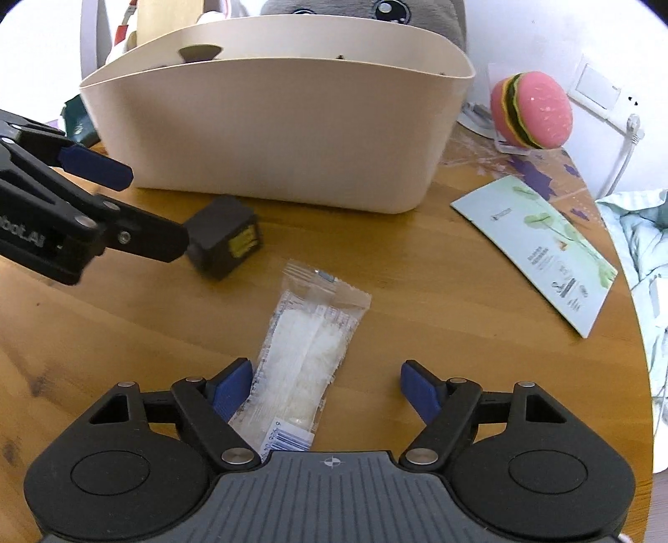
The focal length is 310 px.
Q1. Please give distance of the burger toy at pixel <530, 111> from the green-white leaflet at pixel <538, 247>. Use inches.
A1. 5.7 inches

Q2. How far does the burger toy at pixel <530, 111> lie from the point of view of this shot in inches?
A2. 9.0 inches

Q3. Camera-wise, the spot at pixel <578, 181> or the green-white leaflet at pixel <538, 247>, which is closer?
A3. the green-white leaflet at pixel <538, 247>

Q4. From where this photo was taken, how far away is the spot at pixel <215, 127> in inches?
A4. 6.5 inches

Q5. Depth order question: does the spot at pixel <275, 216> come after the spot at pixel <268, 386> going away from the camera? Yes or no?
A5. yes

